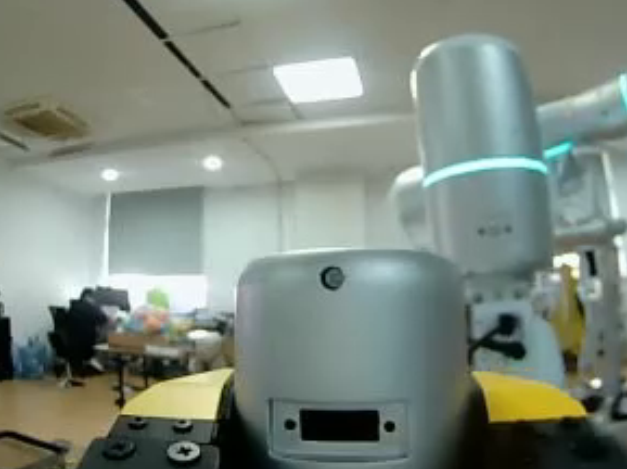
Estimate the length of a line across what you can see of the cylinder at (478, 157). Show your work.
Physical span ≈ 9.0 cm
Edges: (423, 165), (541, 149)
Span in pixels = √((541 - 423)² + (165 - 149)²) = 119 px
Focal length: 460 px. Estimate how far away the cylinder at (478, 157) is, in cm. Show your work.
Depth = focal length × physical span / span in pixels = 460 × 9.0 / 119 = 34.8 cm
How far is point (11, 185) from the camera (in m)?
4.188
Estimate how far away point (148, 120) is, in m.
3.952
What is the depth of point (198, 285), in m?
5.017
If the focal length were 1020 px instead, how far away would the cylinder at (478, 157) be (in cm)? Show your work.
Depth = focal length × physical span / span in pixels = 1020 × 9.0 / 119 = 77.1 cm
